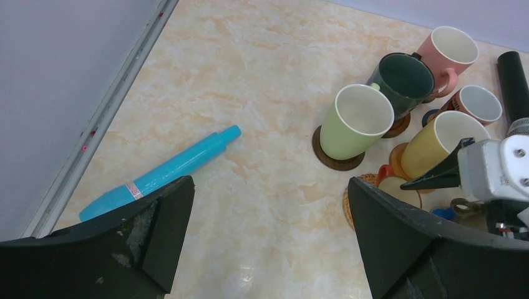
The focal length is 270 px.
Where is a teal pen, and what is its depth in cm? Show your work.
Location: (168, 169)
Opposite edges: (80, 220), (241, 131)
Size in the image = √((241 − 80)² + (220 − 131)²) = 184 px
True size ≈ 23.3 cm
Depth = focal length × true size / size in the image = 270 × 23.3 / 184 = 34.2 cm
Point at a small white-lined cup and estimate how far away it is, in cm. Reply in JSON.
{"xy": [476, 103], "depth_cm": 42.8}
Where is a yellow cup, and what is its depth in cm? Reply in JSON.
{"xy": [436, 140], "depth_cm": 34.5}
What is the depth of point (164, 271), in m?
0.111
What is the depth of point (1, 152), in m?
0.316
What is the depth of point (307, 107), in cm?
47.4
